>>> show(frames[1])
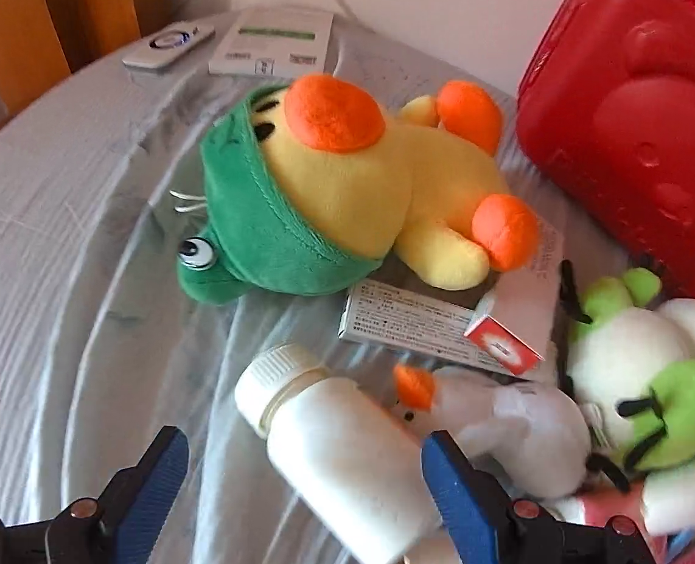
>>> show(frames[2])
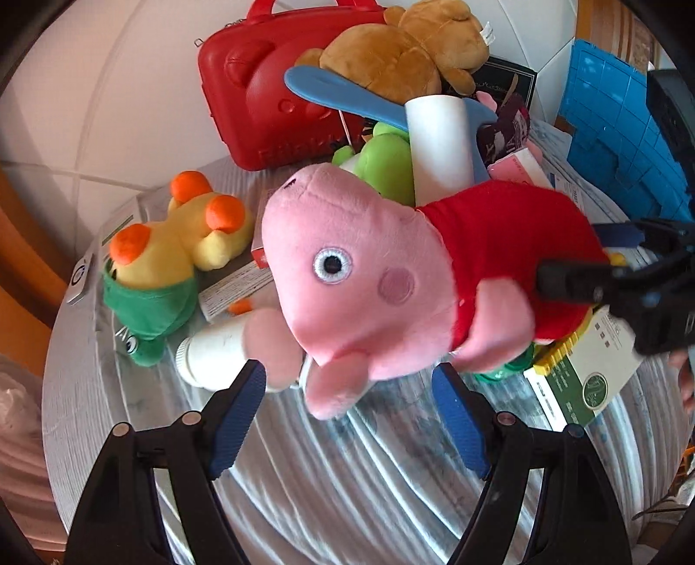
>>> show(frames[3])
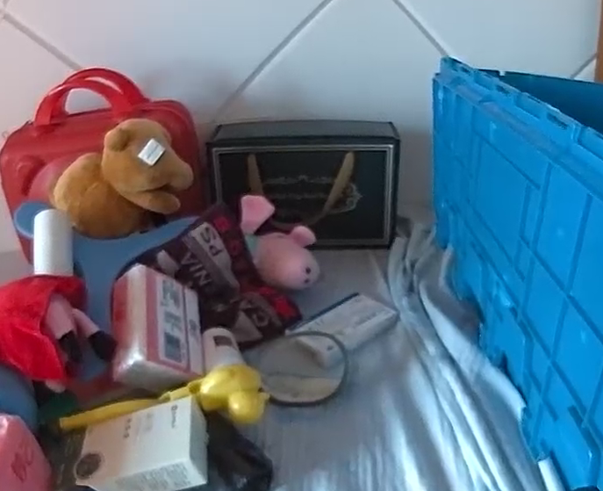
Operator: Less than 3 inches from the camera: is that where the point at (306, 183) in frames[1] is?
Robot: no
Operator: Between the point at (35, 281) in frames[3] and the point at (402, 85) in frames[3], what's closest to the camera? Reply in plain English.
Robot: The point at (35, 281) in frames[3].
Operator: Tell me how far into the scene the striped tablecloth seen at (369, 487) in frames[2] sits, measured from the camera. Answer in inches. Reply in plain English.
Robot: 6.5 inches from the camera.
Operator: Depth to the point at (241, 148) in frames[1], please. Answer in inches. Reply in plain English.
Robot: The point at (241, 148) in frames[1] sits about 5.6 inches away.
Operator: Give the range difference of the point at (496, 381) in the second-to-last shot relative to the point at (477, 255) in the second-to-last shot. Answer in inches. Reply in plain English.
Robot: Around 2.9 inches deeper.
